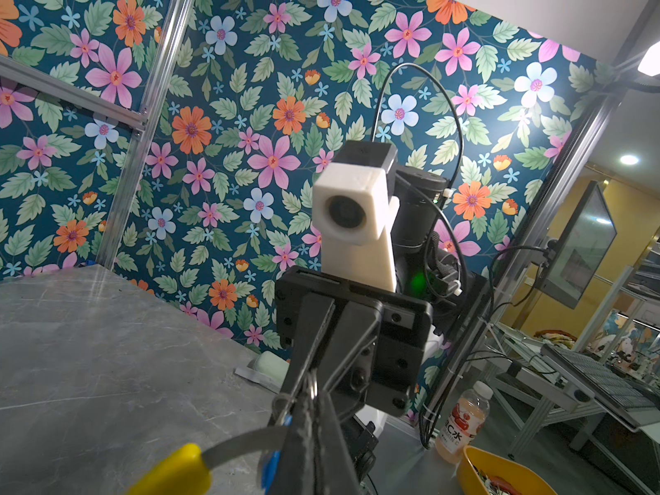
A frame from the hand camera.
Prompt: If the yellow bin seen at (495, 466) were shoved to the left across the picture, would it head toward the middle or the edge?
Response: the middle

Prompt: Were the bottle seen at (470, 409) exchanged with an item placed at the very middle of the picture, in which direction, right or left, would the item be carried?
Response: right

